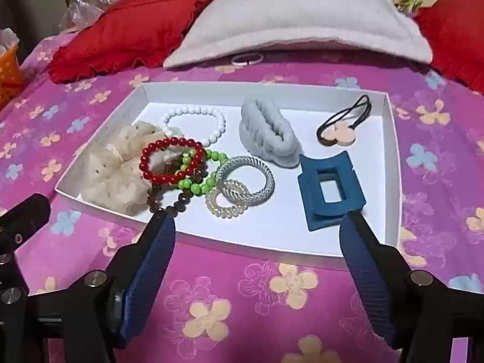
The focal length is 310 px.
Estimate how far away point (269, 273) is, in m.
0.231
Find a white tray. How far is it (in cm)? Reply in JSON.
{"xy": [270, 231], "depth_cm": 25.9}
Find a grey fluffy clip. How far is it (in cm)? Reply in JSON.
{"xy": [268, 136], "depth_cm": 28.7}
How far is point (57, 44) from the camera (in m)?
0.735
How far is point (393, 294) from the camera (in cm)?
6.8
